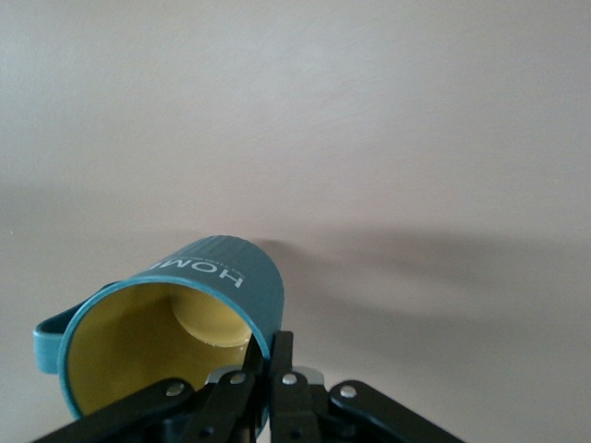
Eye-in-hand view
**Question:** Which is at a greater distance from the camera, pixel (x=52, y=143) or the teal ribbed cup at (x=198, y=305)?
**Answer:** pixel (x=52, y=143)

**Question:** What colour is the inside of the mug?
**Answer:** Yellow

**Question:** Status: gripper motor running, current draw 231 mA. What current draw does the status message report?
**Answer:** 231 mA

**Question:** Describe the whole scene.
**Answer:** A mug lies on its side with its open end facing the camera, on a plain pale surface. The black jaws of a gripper reach in from the bottom edge and are closed around the mug's rim. A soft shadow stretches across the surface to the right.

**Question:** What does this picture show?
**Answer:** A black gripper holding the rim of a tipped-over mug against a plain, pale background.

